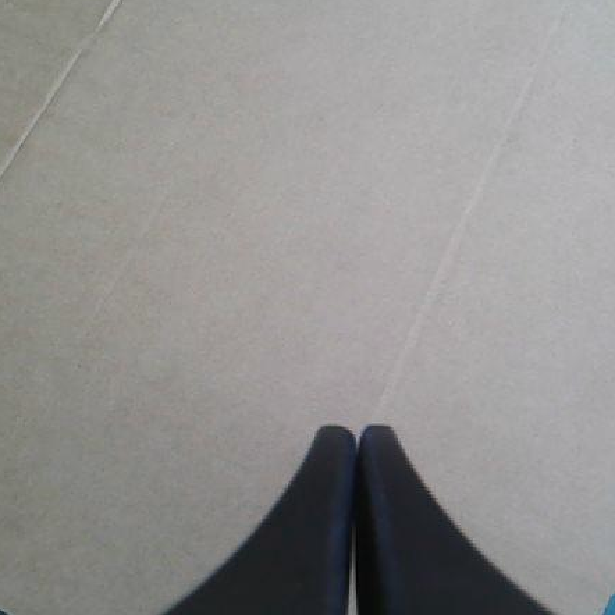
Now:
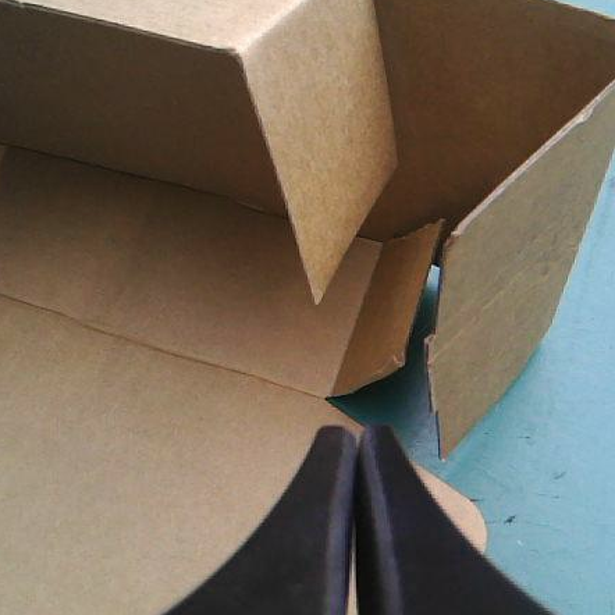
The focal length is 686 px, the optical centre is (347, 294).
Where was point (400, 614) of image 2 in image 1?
on the gripper
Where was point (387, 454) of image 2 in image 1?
on the gripper
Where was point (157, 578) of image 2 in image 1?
[74, 389]
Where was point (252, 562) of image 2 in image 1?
on the gripper
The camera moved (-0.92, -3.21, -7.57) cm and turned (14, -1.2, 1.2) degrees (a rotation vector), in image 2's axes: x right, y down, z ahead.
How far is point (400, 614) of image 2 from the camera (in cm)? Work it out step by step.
Same point in image 1: it moves with the camera, so can't triangulate
Depth by eye ≈ 6.7 cm
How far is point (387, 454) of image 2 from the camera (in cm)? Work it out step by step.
Same point in image 1: it moves with the camera, so can't triangulate
Depth by eye ≈ 10.6 cm
